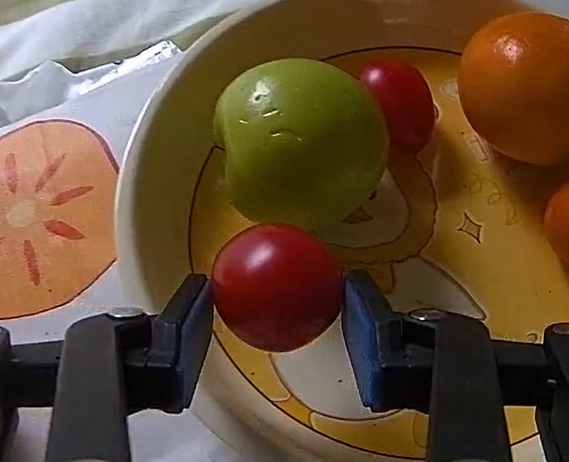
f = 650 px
[request] The point at (270,143) or the point at (490,158), farther from camera?
[reply] The point at (490,158)
[request] how far the point at (270,143) from the point at (406,202)
[reply] 64 millimetres
[request] Give the depth of the point at (129,159) relative to the camera.
[reply] 204 millimetres
[request] I need to know if the point at (443,214) is closer than 100 millimetres to the camera. Write 1 for yes and 0 for no.
[reply] 0
[request] How far does the camera sit from the point at (502,187)?
[reply] 233 millimetres
[request] From the camera, how far is the point at (406,202)?
[reply] 231 millimetres
[request] What depth would a depth sensor at the camera report for the point at (52,132)?
[reply] 256 millimetres
[request] If I drew a straight line from the point at (443,214) to the point at (52,132), how long would it be?
[reply] 159 millimetres
